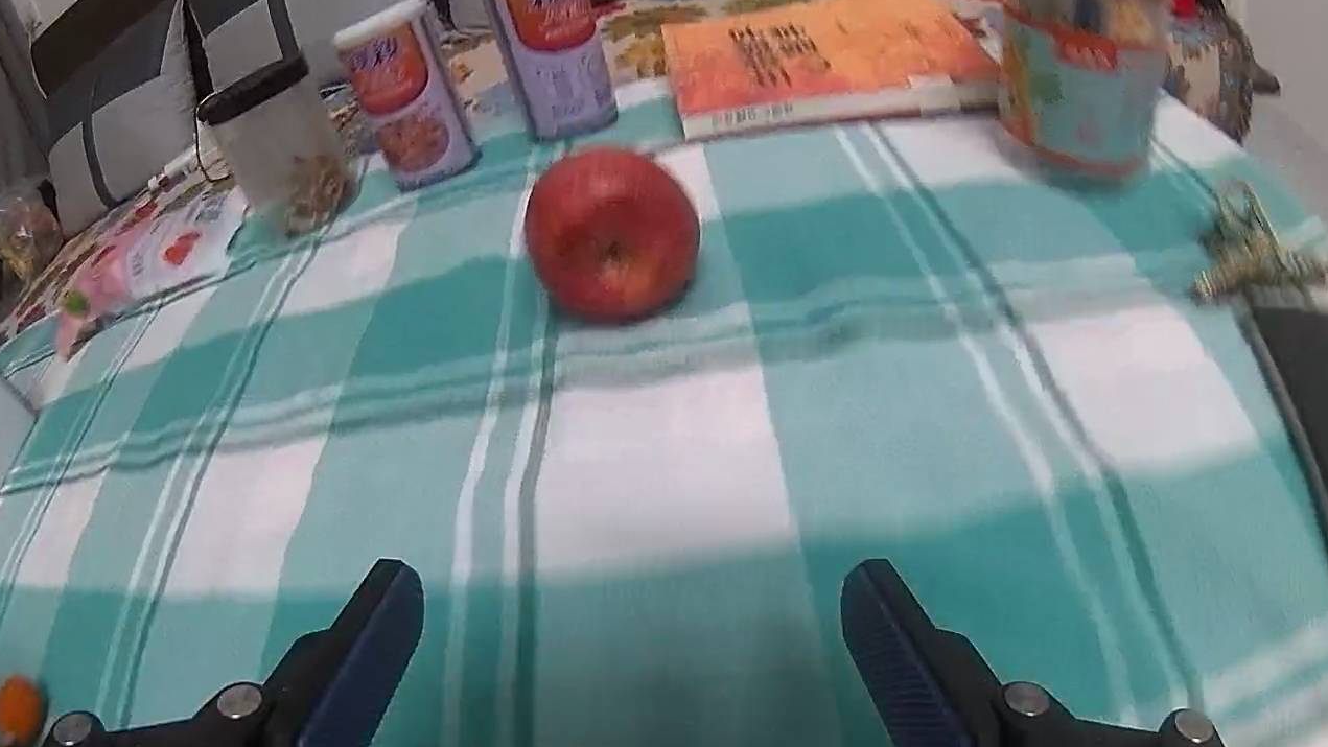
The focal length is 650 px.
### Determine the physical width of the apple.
roughly 6.3 centimetres

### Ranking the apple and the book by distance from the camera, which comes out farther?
the book

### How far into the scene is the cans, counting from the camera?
roughly 34.6 centimetres

